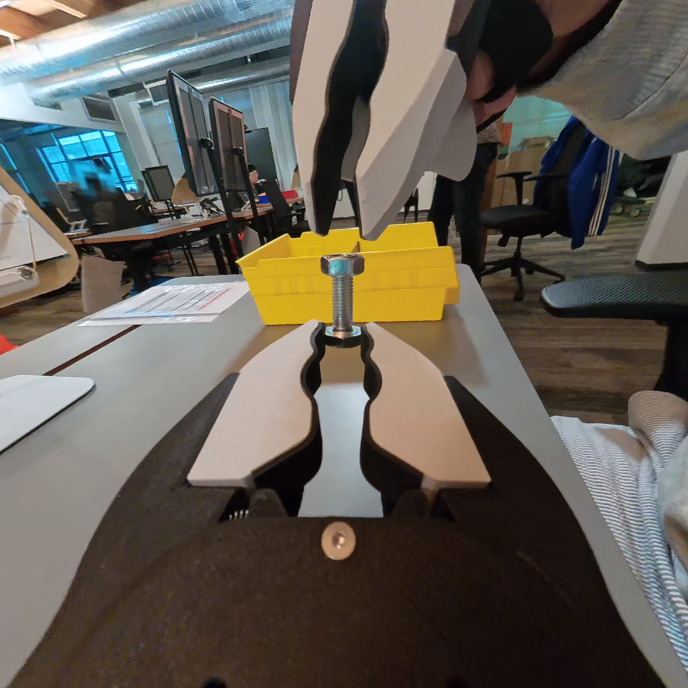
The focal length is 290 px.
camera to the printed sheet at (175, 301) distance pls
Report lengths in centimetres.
60.7 cm
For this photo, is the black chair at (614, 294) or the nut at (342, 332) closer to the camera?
the nut
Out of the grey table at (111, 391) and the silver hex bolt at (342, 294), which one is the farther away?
the grey table
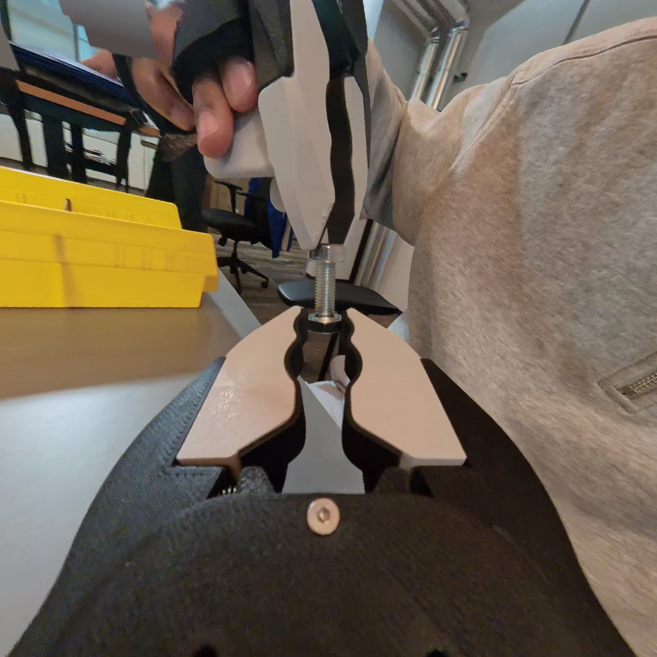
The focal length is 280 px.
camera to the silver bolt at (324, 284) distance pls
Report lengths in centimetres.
12.5 cm
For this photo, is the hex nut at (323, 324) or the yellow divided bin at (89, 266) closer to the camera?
the hex nut
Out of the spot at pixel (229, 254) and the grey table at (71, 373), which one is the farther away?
the spot at pixel (229, 254)
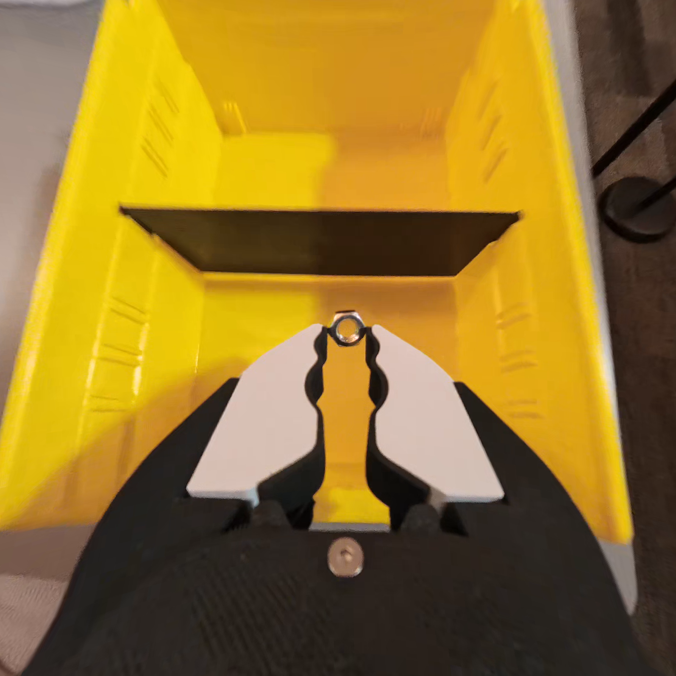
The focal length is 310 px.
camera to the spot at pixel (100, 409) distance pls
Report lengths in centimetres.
14.2 cm
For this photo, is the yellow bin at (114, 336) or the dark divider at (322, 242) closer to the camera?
the yellow bin
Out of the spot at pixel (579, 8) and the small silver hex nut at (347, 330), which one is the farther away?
the spot at pixel (579, 8)
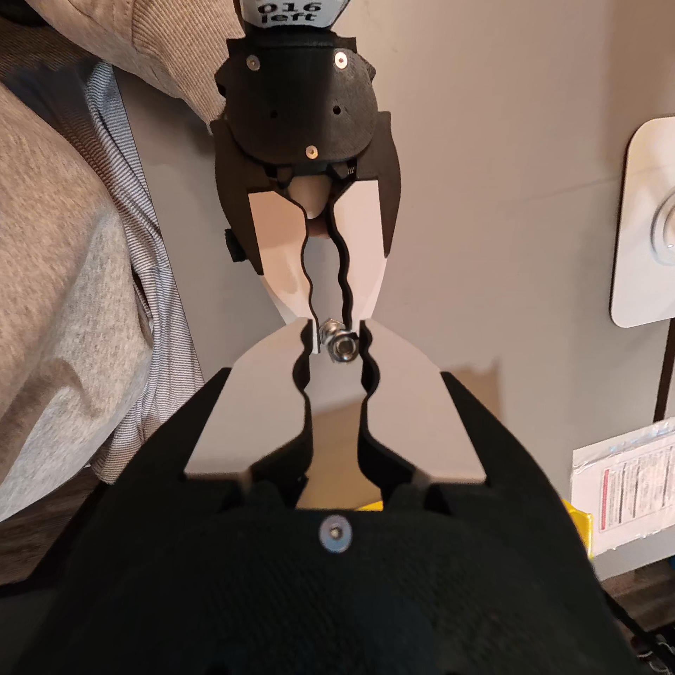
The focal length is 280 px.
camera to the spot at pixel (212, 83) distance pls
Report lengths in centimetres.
17.4 cm
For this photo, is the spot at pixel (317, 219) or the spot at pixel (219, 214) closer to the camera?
the spot at pixel (317, 219)
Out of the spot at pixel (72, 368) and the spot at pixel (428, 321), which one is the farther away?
the spot at pixel (428, 321)
